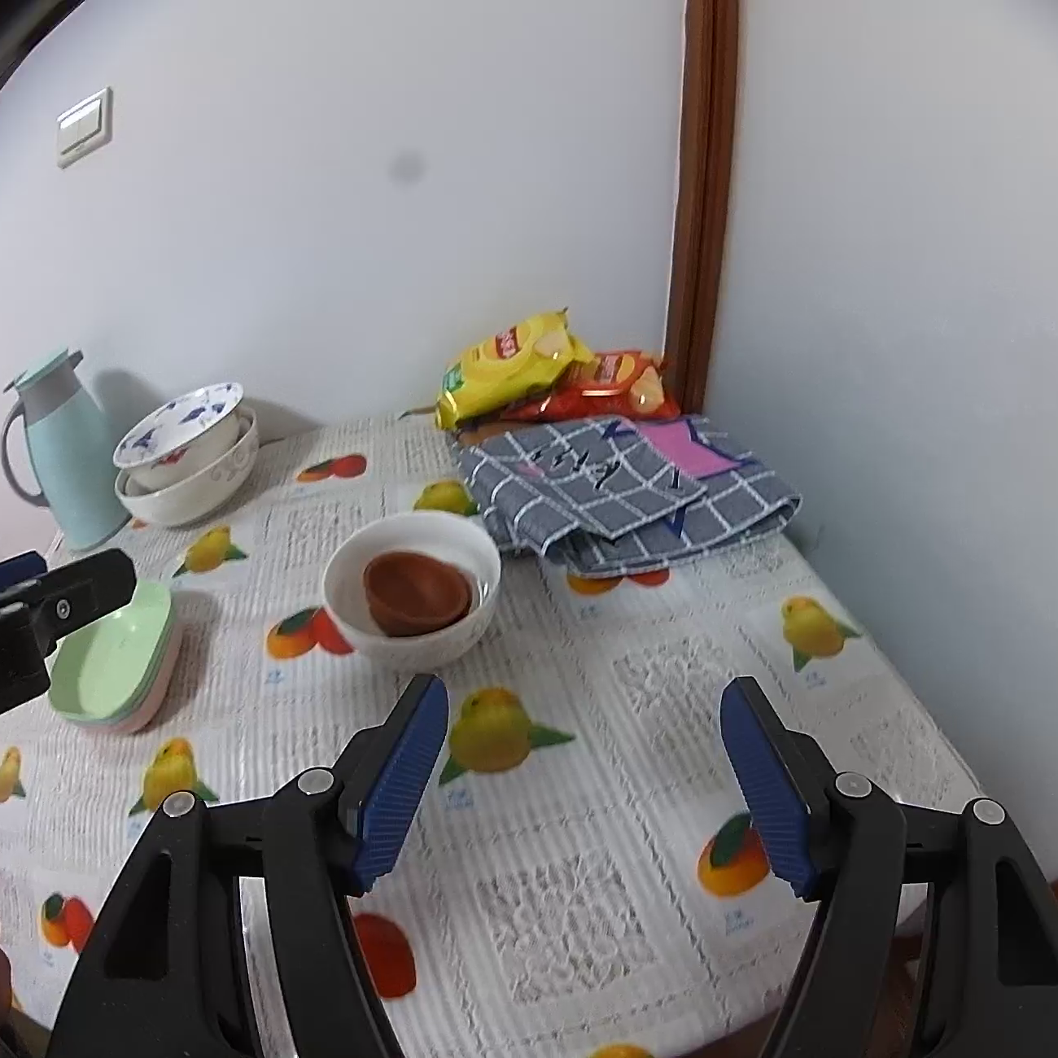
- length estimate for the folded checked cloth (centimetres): 26.8
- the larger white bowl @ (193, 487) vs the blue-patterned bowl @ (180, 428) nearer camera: larger white bowl
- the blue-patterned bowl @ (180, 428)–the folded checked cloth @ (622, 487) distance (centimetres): 54.8
